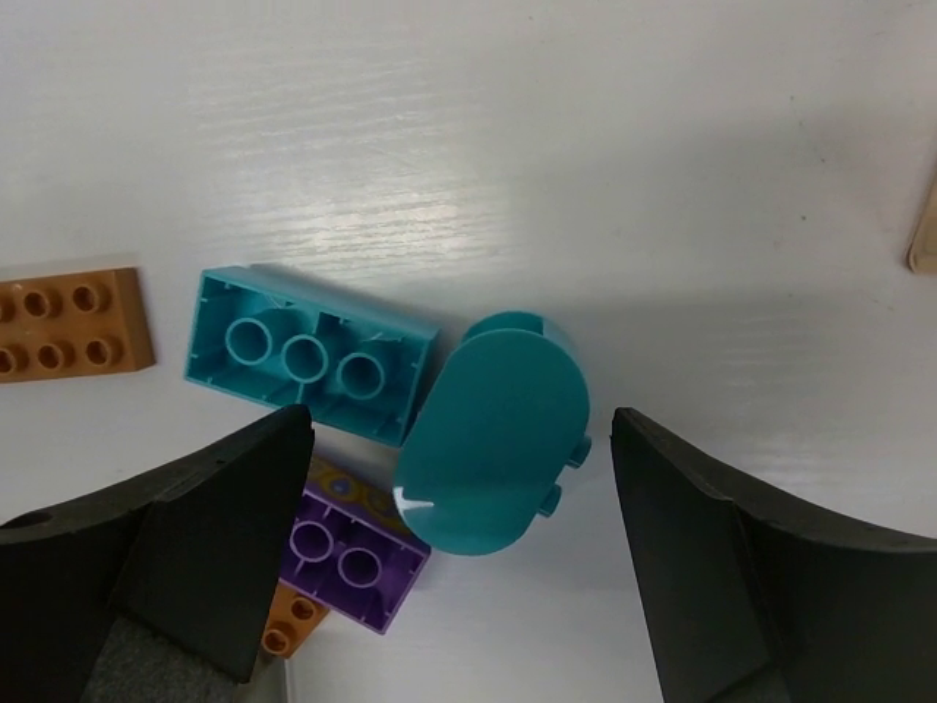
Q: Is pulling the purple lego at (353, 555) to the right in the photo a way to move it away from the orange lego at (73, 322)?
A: Yes
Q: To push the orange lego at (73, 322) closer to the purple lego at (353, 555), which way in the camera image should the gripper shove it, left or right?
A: Right
